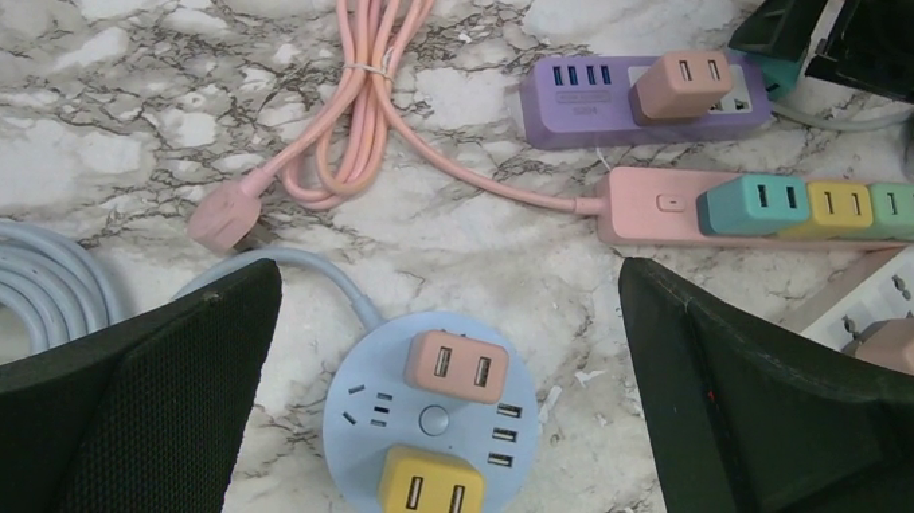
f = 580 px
Prompt: Which sits further from the lens, the purple USB block near (x=578, y=113) or the plug near (x=454, y=364)?
Response: the purple USB block

Prompt: Judging by the image, how wide do you think the plug near (x=454, y=364) is? A rough figure will do.
Response: around 25 millimeters

Prompt: How long do you think the plug near (x=454, y=364) is? A rough figure will do.
Response: around 43 millimeters

Prompt: Range to the yellow adapter near (x=432, y=482)? A rough figure will do.
Response: around 238 millimeters

